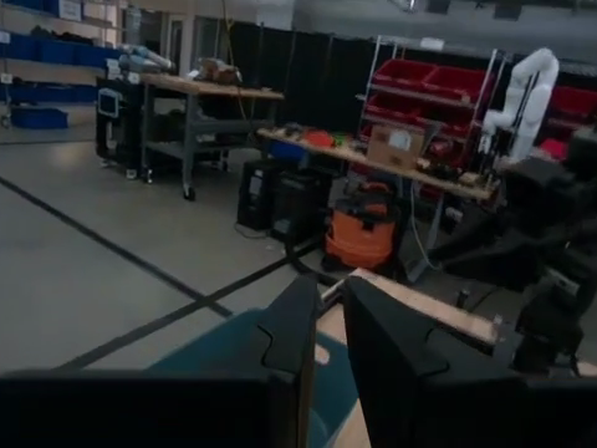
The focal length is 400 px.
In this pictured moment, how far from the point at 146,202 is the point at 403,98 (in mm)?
2647

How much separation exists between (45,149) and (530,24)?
18.105 ft

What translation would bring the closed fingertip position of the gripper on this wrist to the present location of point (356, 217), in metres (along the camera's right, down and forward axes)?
(0.393, -0.067, 2.704)

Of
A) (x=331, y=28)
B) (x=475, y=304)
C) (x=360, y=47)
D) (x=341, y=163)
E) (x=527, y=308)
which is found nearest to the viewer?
(x=527, y=308)

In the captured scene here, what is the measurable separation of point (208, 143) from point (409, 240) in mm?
2269

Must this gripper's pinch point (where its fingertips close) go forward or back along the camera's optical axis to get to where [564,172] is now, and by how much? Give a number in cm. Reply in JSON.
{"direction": "forward", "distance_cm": 26.5}

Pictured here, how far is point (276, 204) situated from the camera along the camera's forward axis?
3.281 meters

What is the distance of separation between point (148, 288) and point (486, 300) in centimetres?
215.8

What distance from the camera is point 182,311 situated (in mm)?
2152

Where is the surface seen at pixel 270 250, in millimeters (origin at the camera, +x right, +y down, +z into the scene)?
(-211, 203, 3048)

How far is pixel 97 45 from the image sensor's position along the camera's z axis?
232.48 inches

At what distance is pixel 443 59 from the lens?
157.47 inches

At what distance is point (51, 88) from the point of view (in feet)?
18.616

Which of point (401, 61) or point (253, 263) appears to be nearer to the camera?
point (253, 263)

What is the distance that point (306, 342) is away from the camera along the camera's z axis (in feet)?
0.228

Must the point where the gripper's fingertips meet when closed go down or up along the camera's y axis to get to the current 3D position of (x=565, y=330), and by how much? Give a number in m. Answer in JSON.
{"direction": "down", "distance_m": 0.148}

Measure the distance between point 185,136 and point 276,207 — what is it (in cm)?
123.8

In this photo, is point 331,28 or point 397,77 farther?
point 331,28

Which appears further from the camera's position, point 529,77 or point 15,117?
point 15,117

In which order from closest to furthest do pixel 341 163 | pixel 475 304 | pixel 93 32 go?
pixel 475 304
pixel 341 163
pixel 93 32

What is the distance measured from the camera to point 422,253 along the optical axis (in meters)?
3.180

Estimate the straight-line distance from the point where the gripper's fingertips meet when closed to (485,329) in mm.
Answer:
825

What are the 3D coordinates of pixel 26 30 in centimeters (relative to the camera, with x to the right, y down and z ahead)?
(-370.3, -263.6, 547.1)

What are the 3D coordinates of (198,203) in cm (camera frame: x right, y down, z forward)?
(-93.3, -19.0, 376.4)

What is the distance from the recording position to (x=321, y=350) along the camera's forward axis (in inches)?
21.23

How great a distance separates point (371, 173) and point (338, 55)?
1979 millimetres

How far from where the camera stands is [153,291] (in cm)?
229.0
